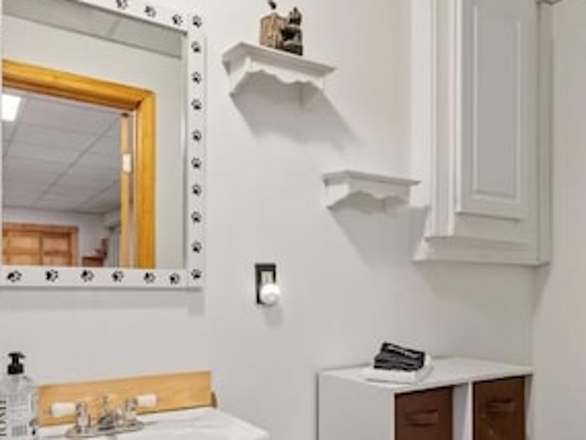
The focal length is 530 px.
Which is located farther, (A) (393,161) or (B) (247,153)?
(A) (393,161)

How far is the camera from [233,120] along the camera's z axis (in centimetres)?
155

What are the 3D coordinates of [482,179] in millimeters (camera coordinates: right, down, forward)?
(661, -124, 1980)

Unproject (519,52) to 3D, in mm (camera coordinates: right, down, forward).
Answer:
(836, -604, 2179)

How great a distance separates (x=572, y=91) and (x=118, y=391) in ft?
6.94

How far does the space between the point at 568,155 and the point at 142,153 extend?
69.5 inches

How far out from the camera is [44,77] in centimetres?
127

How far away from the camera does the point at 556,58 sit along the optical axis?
95.8 inches

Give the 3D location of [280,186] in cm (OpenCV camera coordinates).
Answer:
(-4, -9, 162)

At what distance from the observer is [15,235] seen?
46.0 inches

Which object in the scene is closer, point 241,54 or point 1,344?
point 1,344

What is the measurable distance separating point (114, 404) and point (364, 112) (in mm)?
1227

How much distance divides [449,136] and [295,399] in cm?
104

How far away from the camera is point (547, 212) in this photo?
2337mm

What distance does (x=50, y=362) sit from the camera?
1.16 metres

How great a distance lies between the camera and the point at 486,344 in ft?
6.98

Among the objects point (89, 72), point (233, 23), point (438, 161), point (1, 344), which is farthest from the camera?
point (438, 161)

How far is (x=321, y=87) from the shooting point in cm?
167

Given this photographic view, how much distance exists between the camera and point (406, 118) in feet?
6.48

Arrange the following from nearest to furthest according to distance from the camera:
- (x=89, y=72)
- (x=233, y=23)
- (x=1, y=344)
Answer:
(x=1, y=344) < (x=89, y=72) < (x=233, y=23)

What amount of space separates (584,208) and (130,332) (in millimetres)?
1851

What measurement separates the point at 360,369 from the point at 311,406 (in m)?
0.21

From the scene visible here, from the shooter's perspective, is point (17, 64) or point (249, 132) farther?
point (249, 132)
